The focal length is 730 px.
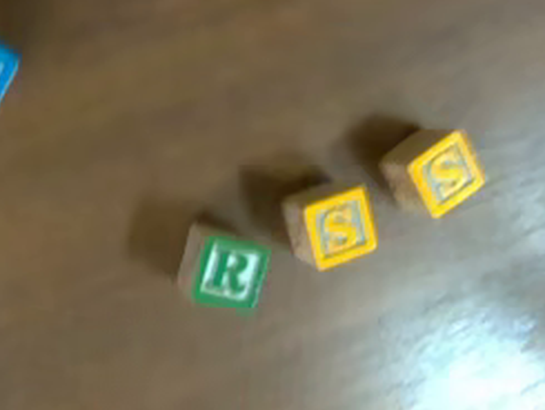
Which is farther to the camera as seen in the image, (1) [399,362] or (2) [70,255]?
(1) [399,362]

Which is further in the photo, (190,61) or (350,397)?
(350,397)

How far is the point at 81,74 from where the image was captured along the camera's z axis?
12.34 inches

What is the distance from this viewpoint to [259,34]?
1.102ft

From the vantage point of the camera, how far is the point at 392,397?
0.386 metres

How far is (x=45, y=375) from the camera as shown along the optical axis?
32.5 cm

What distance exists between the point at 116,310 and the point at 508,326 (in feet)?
0.708

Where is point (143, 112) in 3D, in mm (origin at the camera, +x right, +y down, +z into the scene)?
(-58, -40, 324)

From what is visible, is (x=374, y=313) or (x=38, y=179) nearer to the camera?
(x=38, y=179)

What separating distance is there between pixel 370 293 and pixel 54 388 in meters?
0.164

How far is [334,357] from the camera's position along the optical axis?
371 mm

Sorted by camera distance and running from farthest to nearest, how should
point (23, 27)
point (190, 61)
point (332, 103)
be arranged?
point (332, 103) > point (190, 61) > point (23, 27)

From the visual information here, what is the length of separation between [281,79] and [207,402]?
0.160 metres

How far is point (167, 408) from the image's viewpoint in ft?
1.136

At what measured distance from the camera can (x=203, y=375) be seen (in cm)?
35.0

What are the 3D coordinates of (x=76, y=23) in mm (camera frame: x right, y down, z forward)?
(-83, -76, 311)

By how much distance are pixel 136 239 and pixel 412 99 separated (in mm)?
150

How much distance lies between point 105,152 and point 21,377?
110 millimetres

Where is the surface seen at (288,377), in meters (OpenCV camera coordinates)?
(0.008, 0.089, 0.365)

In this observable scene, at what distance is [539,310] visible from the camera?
0.407 meters

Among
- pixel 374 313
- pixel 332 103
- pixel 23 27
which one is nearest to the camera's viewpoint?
pixel 23 27

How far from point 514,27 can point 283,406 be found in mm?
223

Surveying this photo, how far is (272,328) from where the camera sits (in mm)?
358
